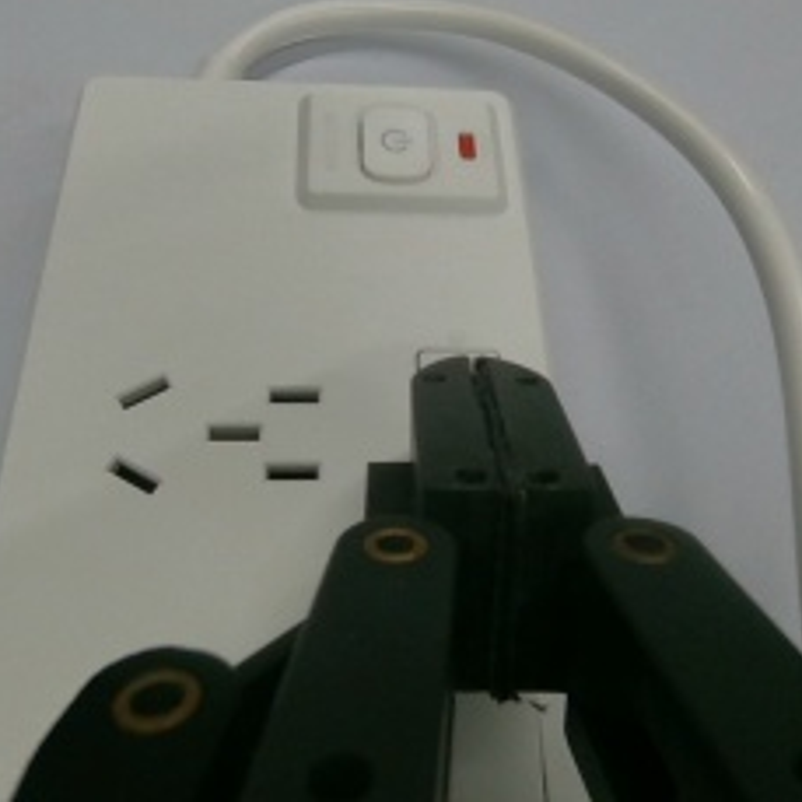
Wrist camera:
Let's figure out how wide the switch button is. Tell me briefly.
0.013 m wide.

